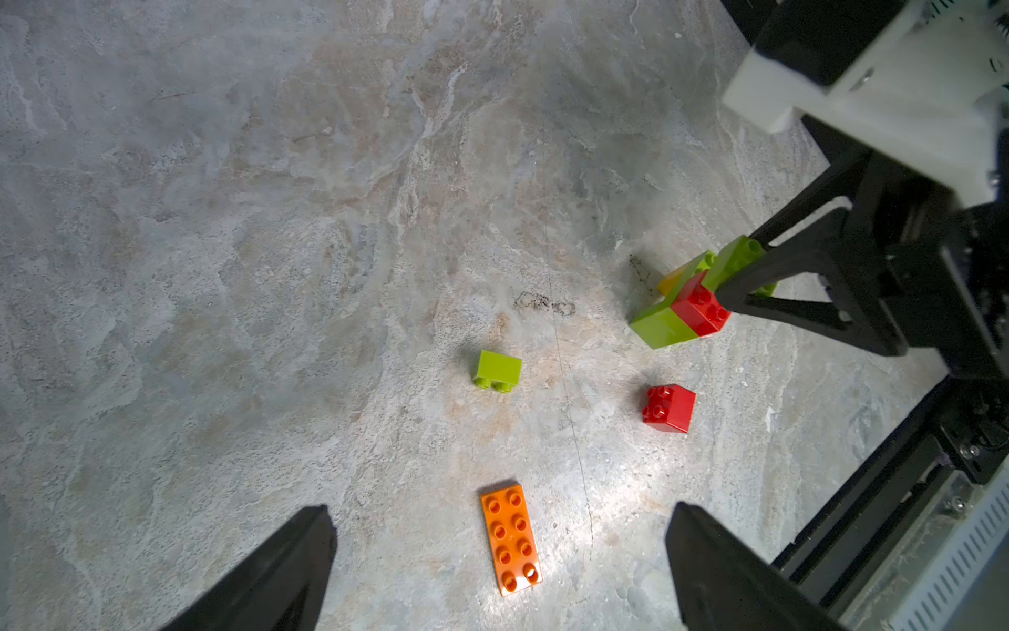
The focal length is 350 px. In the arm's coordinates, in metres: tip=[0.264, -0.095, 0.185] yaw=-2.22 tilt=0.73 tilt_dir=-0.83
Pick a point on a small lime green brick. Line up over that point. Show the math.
Small lime green brick: pixel (499, 371)
Spot straight below the gripper: (459, 454)
Gap right in the image: about 0.026 m
Gap up in the image: about 0.056 m
Image right, in the arm's axes = (cos(yaw), sin(yaw)) = (cos(-2.22), sin(-2.22)) = (-0.605, -0.797)
Image up, in the arm's axes = (-sin(yaw), cos(yaw)) = (0.797, -0.605)
Move = gap right * image right + gap up * image up = 0.026 * (-0.605, -0.797) + 0.056 * (0.797, -0.605) = (0.029, -0.055) m
Target = tip + move = (0.264, -0.095) + (0.029, -0.055) = (0.293, -0.150) m
Length of the move = sqrt(0.029^2 + (-0.055)^2) = 0.062 m
Lined up before moving (within 0.02 m)? 0.062 >= 0.02, so no
